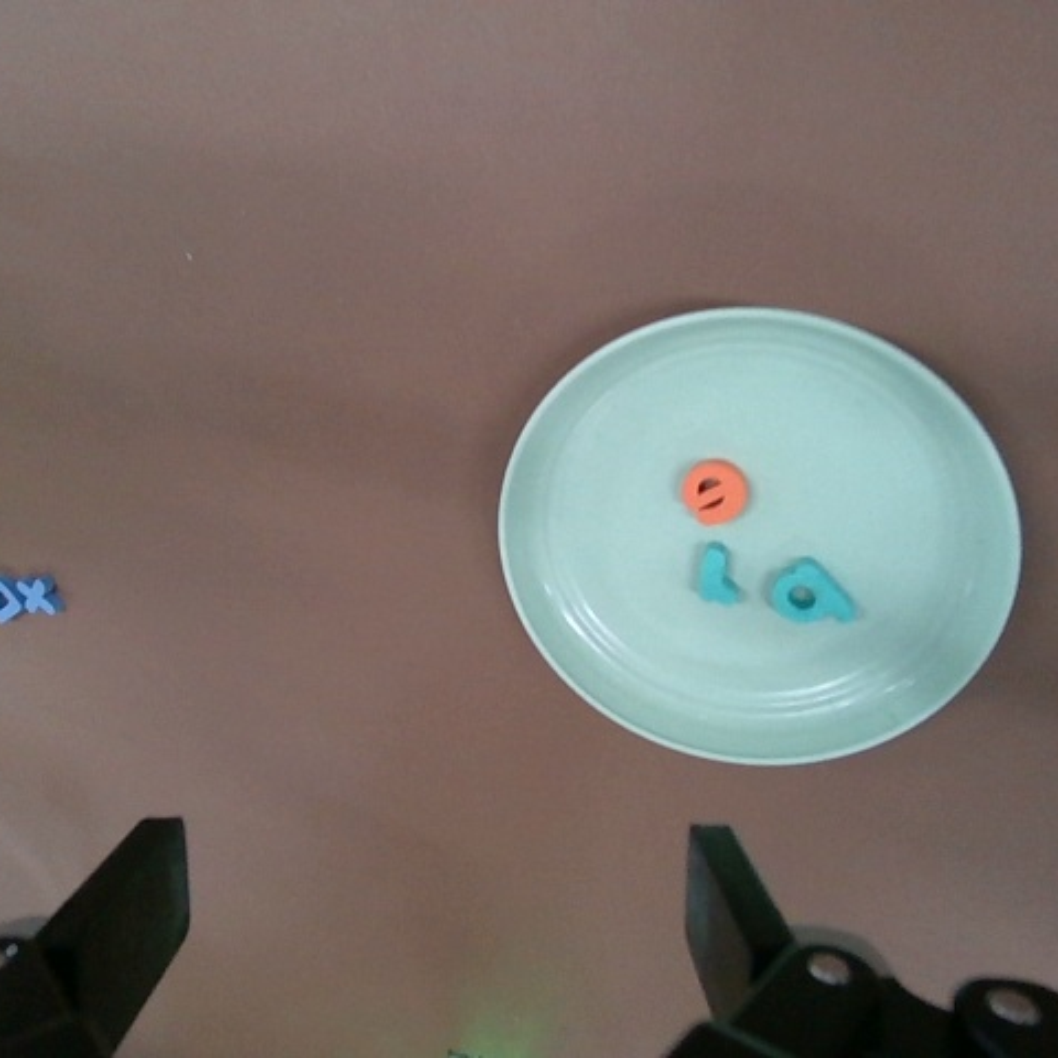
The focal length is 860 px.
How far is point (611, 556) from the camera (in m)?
0.38
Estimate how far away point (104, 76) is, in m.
0.38
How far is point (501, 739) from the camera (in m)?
0.45
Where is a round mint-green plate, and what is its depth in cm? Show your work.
Position in the image: (876, 474)
Opposite edges: (501, 536), (1019, 536)
Size in pixels = 1019 − 501 = 518 px
True size ≈ 19.6 cm
Distance from the camera = focal length × true size / size in pixels = 860 × 19.6 / 518 = 32.5 cm
